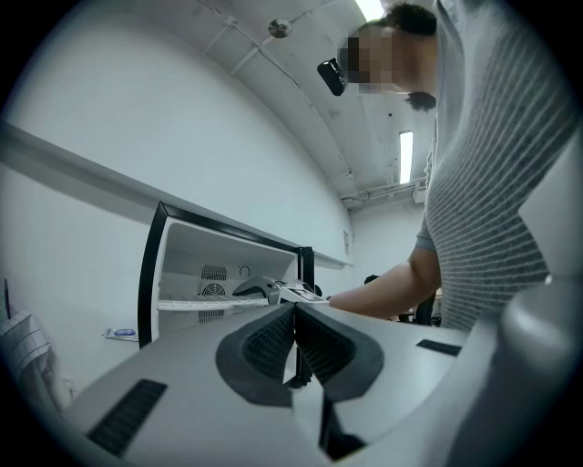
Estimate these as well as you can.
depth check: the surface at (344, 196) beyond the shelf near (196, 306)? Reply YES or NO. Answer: YES
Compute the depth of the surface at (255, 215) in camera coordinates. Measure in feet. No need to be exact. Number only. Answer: 4
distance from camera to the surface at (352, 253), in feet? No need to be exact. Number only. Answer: 12
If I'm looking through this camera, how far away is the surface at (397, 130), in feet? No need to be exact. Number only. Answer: 6
